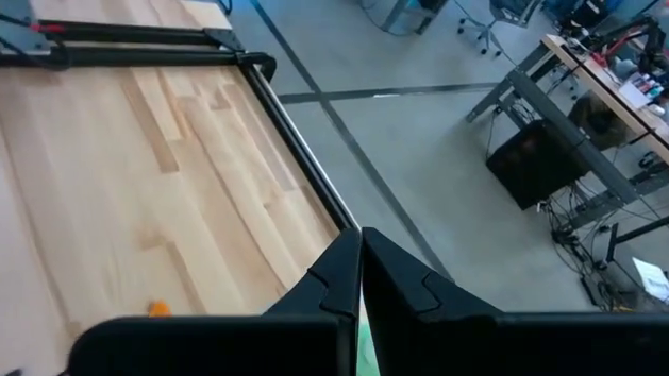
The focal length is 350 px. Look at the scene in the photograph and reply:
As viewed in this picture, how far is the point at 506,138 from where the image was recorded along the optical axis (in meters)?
2.970

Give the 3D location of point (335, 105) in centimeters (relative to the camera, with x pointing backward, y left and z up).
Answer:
(-219.9, -0.7, 52.7)

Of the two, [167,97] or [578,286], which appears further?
[578,286]

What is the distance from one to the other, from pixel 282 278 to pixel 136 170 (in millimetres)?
235

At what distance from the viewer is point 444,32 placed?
393.6cm

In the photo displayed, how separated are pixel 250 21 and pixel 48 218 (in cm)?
227.7

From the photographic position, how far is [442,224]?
2.028m

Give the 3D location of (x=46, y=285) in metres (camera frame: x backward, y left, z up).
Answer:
(-0.334, 0.282, -0.095)

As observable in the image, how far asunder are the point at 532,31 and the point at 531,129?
2.844 metres

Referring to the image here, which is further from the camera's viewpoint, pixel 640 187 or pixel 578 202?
pixel 578 202

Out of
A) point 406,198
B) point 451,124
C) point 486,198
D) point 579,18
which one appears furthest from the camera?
point 579,18

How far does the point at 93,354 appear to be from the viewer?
0.033 m

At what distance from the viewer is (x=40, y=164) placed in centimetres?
39.2

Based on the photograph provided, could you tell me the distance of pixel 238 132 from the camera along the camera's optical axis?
0.560 meters

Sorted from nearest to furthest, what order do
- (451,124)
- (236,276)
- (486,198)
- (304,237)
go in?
1. (236,276)
2. (304,237)
3. (486,198)
4. (451,124)

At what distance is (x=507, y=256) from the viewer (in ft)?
7.029

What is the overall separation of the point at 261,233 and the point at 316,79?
77.37 inches

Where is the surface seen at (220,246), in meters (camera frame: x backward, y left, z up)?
(-0.439, 0.145, -0.075)

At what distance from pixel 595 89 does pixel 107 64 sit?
2619mm

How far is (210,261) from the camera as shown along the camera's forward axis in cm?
42.3

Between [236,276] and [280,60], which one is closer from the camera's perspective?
[236,276]

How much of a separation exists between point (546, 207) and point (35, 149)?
2.951 metres

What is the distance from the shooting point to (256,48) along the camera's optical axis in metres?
2.172
